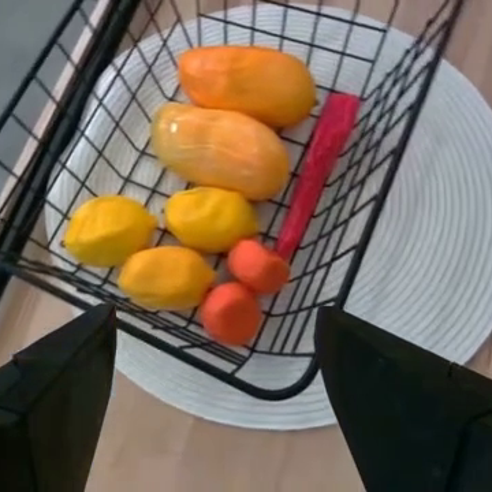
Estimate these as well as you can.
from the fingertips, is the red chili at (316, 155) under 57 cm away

yes

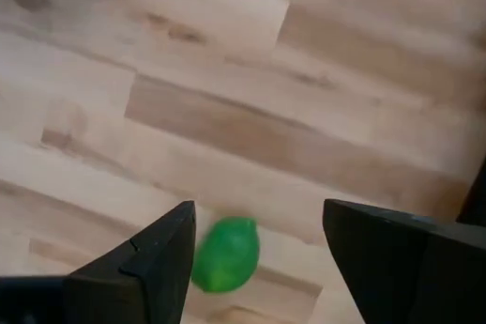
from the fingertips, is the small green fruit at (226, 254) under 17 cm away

yes

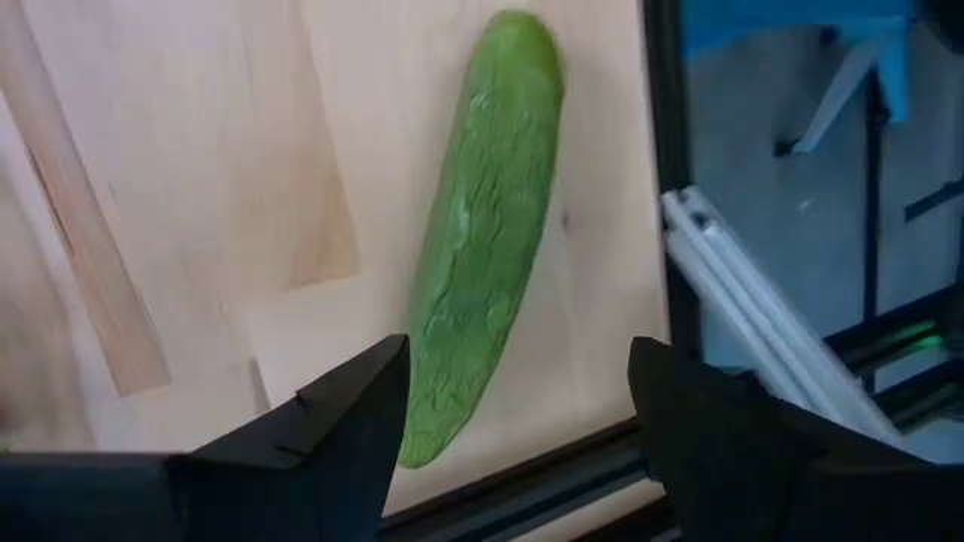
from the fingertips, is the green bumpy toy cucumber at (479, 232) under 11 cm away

yes

